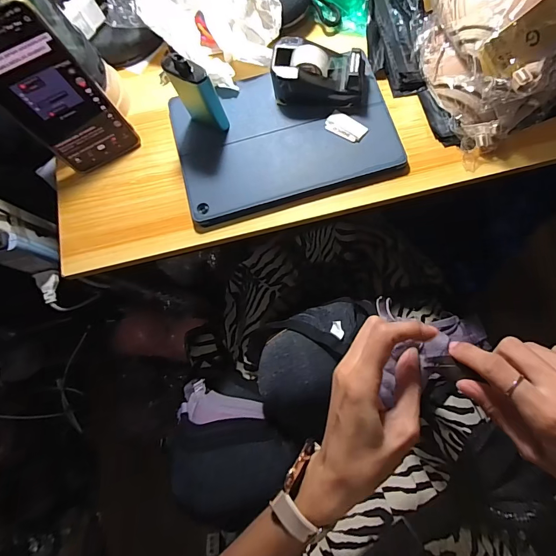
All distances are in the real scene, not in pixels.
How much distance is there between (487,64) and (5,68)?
42.5 cm

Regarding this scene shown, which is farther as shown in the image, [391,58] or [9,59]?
[391,58]

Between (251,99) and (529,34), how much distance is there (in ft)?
0.94

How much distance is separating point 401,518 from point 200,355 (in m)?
0.35

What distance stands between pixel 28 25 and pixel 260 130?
0.693 feet

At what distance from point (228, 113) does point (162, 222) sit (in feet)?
0.47

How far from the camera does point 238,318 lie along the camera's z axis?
0.59 metres

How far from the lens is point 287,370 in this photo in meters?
0.39

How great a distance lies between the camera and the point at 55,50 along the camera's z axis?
321 mm

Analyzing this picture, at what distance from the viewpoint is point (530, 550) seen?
0.36 meters

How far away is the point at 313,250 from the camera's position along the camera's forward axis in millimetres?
680

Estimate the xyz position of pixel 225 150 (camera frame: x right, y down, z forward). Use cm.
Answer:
(-5.6, -14.3, 40.3)

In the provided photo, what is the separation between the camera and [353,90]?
0.37 meters

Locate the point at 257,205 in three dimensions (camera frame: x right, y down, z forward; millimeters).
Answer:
(-21, -82, 404)

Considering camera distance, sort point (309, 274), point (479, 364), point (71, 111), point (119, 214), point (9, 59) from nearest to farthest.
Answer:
point (479, 364) < point (9, 59) < point (71, 111) < point (119, 214) < point (309, 274)

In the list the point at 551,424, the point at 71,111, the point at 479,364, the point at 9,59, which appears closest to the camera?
the point at 551,424

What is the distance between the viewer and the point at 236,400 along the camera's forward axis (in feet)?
1.54

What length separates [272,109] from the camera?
1.339ft

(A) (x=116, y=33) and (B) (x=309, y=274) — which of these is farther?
(B) (x=309, y=274)

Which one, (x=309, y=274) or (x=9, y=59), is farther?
(x=309, y=274)

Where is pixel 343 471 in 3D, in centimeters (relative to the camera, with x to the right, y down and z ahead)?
(4.4, 12.4, 25.0)

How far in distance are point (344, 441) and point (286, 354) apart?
0.507 ft

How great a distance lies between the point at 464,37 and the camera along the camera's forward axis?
1.020ft
